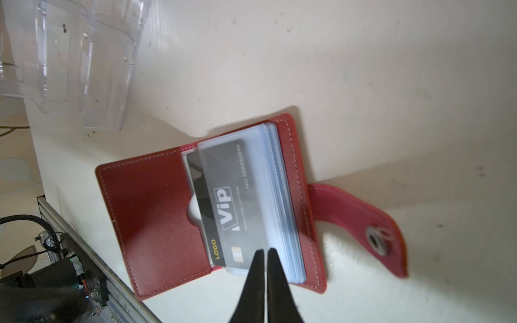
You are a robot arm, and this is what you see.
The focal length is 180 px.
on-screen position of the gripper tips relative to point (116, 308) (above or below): above
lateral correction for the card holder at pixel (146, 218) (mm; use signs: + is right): -95
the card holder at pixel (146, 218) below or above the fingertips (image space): above
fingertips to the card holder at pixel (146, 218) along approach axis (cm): 4.7
